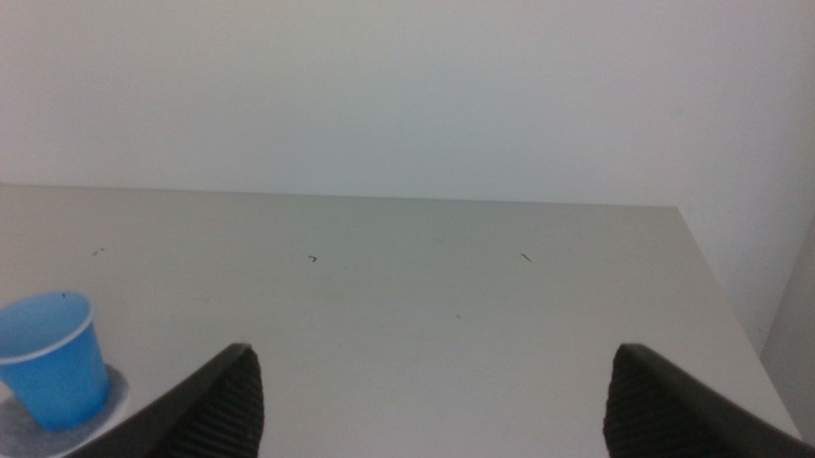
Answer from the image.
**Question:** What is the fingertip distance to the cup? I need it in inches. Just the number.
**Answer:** 13.2

